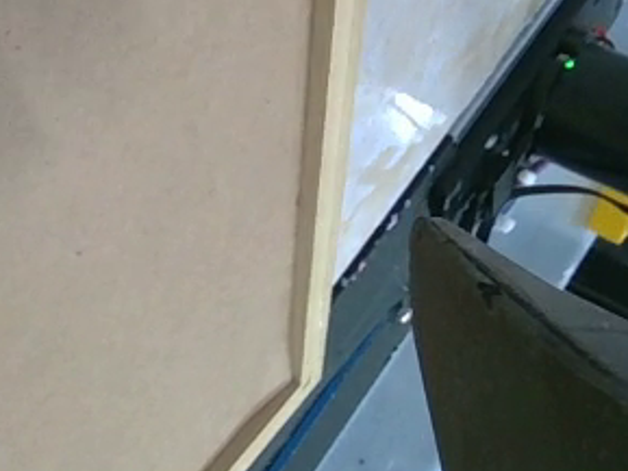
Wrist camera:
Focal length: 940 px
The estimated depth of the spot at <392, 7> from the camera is 30 cm.
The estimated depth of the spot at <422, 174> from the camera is 42 cm.
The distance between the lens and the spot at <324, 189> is 30 cm.
